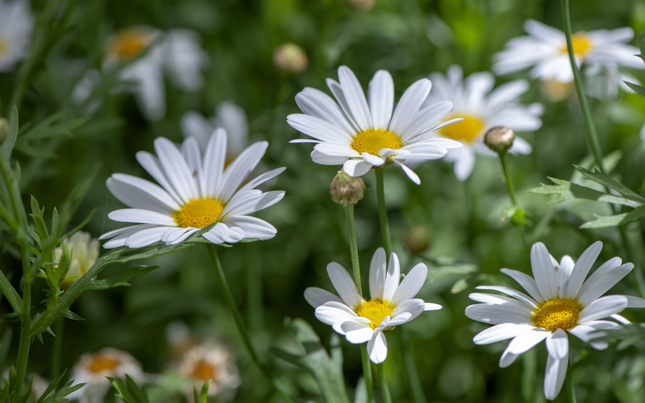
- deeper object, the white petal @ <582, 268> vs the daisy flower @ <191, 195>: the daisy flower
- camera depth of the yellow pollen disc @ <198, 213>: 19.0 centimeters
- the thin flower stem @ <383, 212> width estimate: 0.2 centimeters
